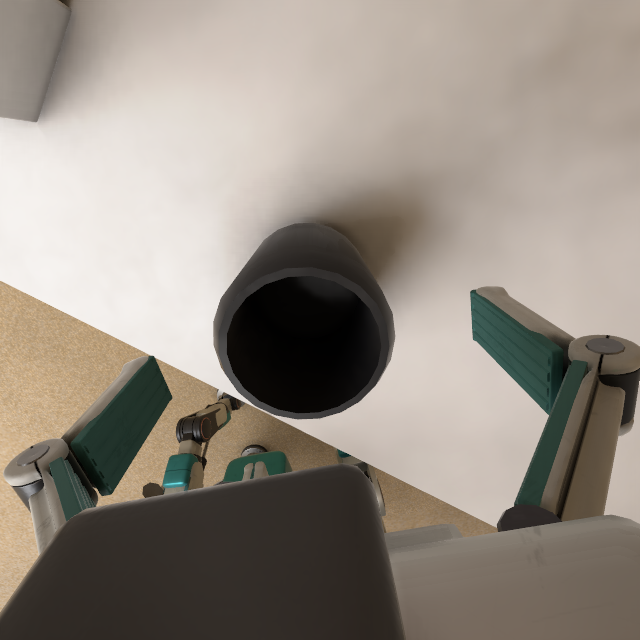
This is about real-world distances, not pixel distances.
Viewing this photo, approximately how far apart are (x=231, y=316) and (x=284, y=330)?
0.104 m

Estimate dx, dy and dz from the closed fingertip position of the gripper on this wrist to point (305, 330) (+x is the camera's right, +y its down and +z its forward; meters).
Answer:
(-0.008, -0.004, 0.105)

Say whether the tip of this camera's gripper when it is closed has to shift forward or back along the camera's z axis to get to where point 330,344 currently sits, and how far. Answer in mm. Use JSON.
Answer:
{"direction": "forward", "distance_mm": 91}

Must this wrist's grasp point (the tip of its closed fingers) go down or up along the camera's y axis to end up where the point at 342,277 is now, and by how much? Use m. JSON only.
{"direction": "up", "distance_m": 0.031}

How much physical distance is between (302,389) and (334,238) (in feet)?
0.303

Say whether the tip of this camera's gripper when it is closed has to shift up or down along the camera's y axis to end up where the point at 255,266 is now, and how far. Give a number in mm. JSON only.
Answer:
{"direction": "up", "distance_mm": 37}

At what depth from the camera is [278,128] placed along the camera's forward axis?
0.242 metres

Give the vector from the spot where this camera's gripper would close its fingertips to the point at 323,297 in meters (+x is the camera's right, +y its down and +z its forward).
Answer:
(0.006, -0.028, 0.095)

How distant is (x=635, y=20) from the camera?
0.732 feet

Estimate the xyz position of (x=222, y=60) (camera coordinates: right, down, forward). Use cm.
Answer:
(-6.0, -15.8, 22.7)

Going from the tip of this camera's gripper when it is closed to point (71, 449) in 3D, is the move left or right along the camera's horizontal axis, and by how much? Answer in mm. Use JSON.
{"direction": "left", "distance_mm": 80}

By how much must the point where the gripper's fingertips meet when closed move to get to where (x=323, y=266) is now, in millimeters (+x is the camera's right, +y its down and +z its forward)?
(5, -36, -4)

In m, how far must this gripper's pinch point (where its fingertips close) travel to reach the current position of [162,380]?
0.072

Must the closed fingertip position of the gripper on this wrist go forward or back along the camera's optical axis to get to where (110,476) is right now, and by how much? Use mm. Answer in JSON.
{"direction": "back", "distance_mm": 43}

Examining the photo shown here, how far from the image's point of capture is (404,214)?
26.5cm

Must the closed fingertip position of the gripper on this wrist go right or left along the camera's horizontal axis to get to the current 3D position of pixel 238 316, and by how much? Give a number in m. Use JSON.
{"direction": "left", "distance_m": 0.043}

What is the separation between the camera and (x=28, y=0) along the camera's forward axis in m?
0.188

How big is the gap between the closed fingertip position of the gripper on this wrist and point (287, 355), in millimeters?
82

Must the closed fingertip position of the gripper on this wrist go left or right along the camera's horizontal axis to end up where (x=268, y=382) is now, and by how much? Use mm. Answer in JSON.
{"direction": "left", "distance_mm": 26}

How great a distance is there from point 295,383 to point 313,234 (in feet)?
0.292
